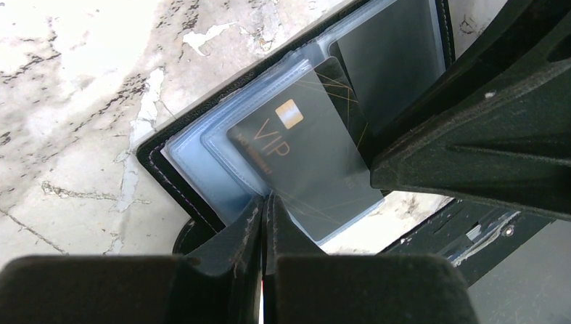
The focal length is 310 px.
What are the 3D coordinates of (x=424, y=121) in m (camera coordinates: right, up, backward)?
(0.064, 0.019, -0.144)

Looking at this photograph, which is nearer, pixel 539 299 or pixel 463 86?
pixel 463 86

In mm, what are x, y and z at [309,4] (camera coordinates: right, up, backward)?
(10, 65, -130)

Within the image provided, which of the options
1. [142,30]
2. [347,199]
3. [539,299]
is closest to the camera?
[142,30]

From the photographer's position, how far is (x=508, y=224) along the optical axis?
28.7 cm

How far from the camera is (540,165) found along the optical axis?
0.395 feet

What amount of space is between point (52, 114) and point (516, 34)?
0.566ft

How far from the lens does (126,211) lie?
0.432 feet

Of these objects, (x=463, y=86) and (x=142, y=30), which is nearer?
(x=142, y=30)

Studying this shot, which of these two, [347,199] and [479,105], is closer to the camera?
[479,105]

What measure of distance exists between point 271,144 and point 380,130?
2.35 inches

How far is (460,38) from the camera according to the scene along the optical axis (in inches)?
6.86

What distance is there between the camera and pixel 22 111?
102mm

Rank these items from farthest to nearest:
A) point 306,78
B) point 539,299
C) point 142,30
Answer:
1. point 539,299
2. point 306,78
3. point 142,30

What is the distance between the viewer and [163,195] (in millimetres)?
136

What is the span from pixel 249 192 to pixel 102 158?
6.1 centimetres

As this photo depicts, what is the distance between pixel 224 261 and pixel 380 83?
4.63 inches

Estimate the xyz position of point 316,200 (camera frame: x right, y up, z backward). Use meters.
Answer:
(0.016, -0.020, -0.159)

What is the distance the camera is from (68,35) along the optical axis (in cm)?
10.0

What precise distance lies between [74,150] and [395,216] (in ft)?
0.614

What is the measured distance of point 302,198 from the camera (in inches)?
6.12

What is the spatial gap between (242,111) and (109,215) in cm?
7.0

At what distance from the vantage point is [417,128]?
13.3 cm
